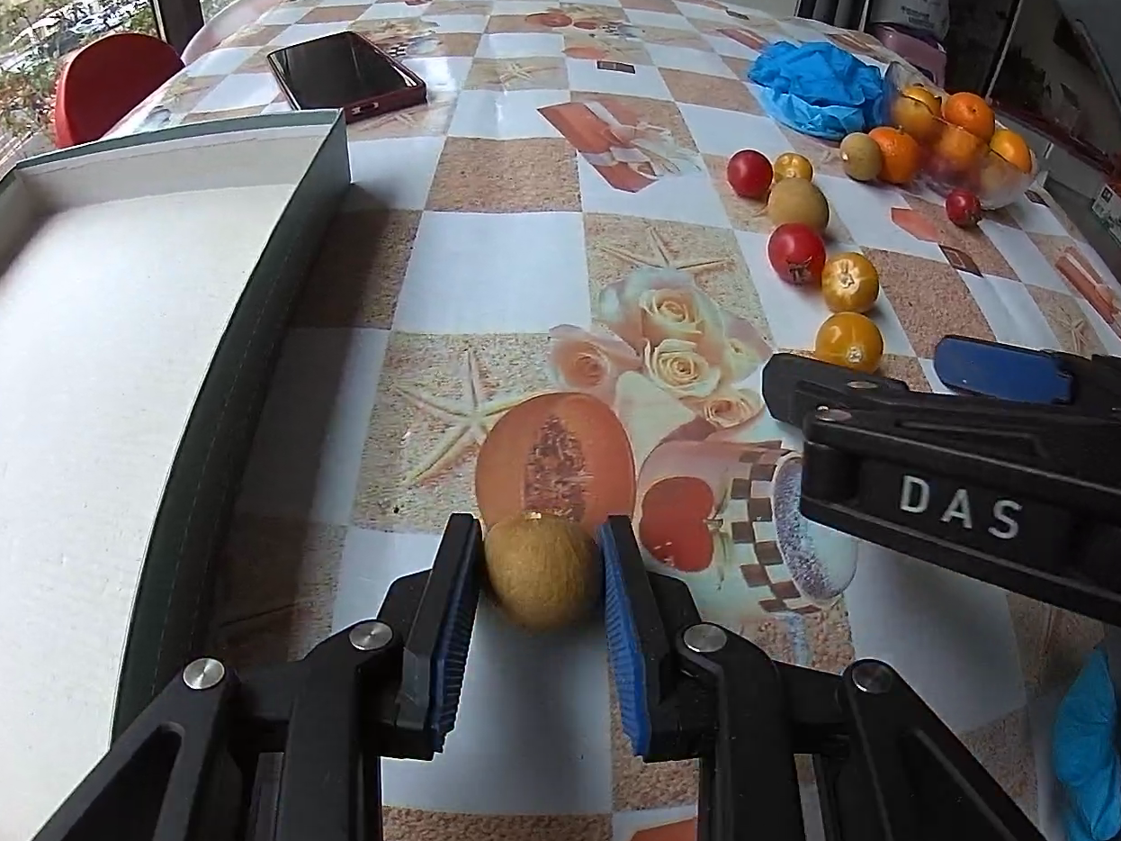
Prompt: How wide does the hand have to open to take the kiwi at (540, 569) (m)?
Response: 0.022 m

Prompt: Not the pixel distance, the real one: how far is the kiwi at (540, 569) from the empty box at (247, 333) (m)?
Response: 0.095 m

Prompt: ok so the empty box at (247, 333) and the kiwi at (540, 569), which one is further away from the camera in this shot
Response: the empty box

